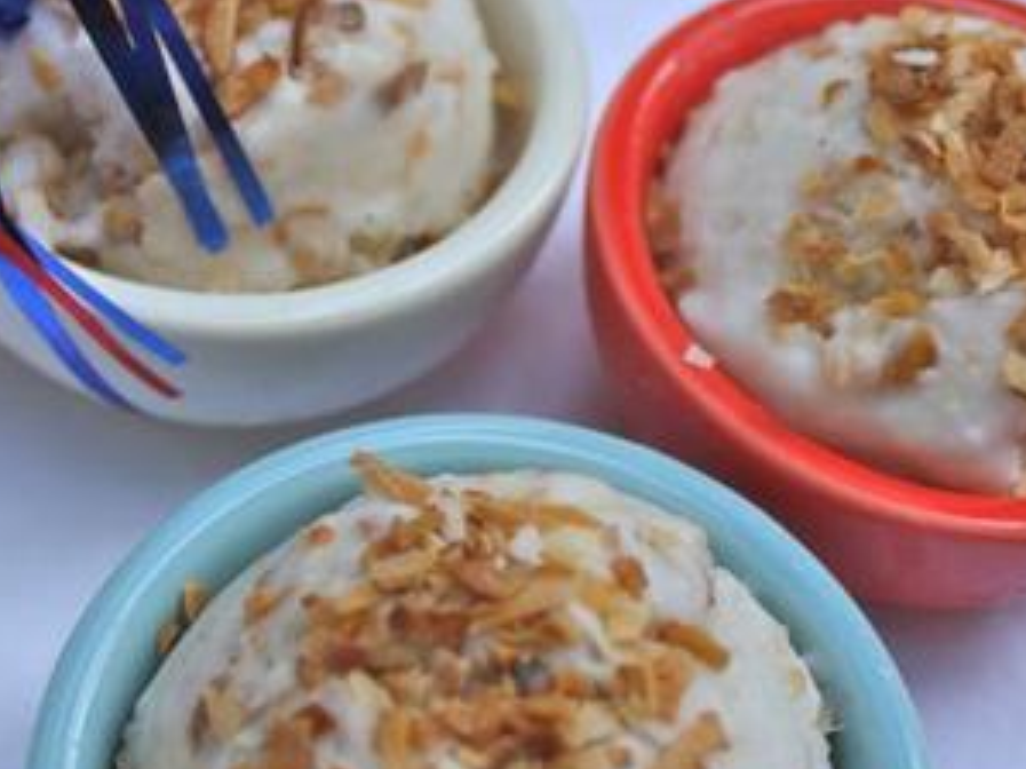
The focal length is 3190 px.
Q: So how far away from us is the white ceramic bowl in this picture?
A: 363 millimeters
